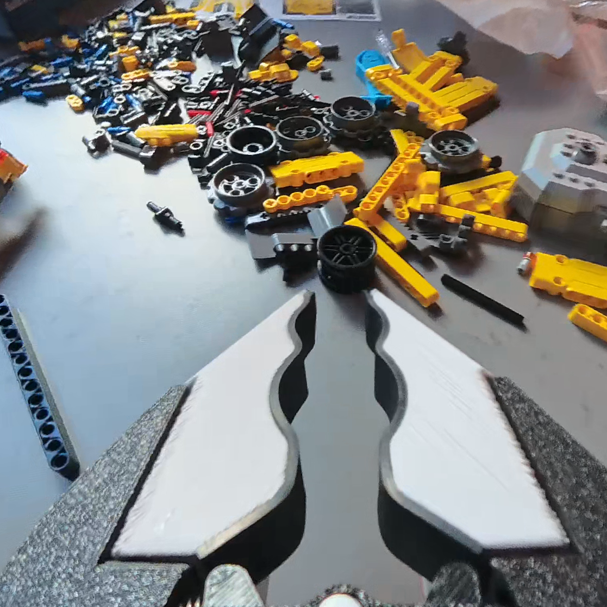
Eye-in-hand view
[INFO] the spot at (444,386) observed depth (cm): 9.1
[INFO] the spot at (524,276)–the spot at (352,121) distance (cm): 15.3
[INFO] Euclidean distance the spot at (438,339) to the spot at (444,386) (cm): 1.9
